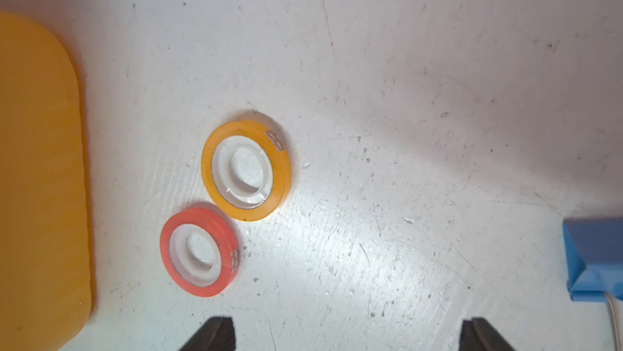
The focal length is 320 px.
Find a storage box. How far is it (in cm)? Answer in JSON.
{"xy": [25, 169], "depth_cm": 18.0}
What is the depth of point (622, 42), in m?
0.13
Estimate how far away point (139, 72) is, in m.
0.19
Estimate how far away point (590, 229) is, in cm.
13.6
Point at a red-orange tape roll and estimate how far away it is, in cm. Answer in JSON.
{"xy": [225, 249], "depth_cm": 19.2}
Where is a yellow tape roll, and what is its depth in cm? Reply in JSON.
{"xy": [276, 178], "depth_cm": 17.3}
